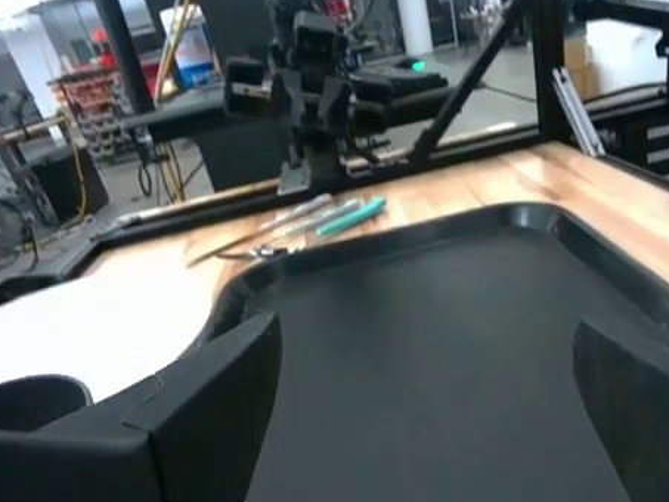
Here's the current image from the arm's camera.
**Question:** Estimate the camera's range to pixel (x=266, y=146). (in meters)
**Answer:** 2.16 meters.

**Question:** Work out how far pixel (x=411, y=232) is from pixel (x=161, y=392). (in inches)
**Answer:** About 18 inches apart.

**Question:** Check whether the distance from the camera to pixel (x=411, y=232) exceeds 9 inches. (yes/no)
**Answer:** Yes

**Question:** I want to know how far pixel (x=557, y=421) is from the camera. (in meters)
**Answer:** Maybe 0.26 meters.

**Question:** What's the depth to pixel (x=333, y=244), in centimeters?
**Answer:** The depth is 53 centimeters.

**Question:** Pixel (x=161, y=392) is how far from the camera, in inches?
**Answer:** It's about 3 inches away.

